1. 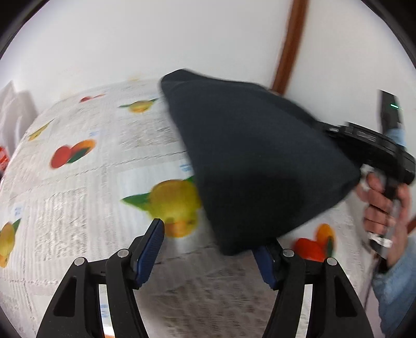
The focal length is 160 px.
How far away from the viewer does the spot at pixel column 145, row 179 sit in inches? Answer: 6.3
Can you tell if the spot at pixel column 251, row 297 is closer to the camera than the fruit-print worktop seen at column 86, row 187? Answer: yep
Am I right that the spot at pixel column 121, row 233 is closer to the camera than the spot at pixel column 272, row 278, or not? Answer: nope
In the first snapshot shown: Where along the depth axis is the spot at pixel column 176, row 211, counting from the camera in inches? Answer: 5.6
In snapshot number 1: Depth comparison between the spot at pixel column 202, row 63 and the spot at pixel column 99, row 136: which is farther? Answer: spot at pixel column 202, row 63
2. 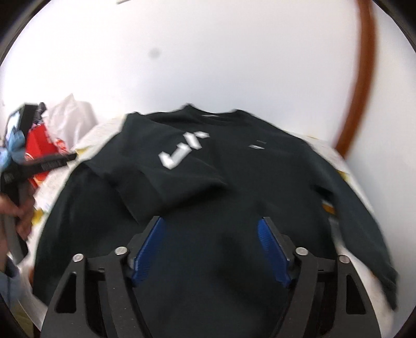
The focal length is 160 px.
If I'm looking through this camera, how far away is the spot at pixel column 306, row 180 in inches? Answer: 11.2
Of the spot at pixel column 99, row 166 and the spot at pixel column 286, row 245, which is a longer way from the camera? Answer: spot at pixel column 99, row 166
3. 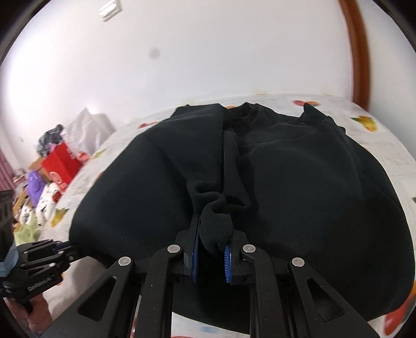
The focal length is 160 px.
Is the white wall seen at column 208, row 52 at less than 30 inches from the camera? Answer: yep
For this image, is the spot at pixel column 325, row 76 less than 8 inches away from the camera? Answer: nope
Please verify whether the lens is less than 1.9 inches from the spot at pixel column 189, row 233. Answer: nope
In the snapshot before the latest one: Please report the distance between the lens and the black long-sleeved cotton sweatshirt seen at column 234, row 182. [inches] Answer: 11.3
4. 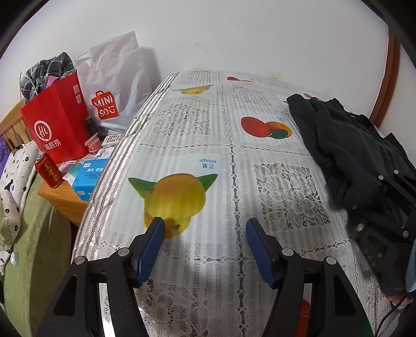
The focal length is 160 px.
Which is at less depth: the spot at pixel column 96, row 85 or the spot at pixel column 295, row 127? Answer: spot at pixel column 295, row 127
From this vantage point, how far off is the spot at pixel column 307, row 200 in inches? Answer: 5.5
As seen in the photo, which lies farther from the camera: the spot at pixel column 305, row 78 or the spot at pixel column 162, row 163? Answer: spot at pixel column 305, row 78
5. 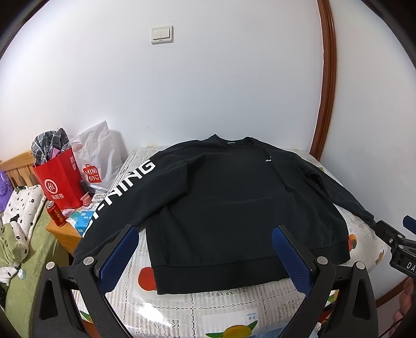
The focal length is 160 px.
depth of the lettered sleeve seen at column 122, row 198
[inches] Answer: 16.4
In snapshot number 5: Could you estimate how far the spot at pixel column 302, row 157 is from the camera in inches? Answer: 27.1
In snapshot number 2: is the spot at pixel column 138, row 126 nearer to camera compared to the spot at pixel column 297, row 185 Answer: nope
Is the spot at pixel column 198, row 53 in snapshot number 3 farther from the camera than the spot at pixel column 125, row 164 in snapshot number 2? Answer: yep
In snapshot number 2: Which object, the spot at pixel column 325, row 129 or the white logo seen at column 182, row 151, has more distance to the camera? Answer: spot at pixel column 325, row 129
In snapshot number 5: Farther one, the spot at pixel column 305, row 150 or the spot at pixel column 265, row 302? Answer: spot at pixel column 305, row 150
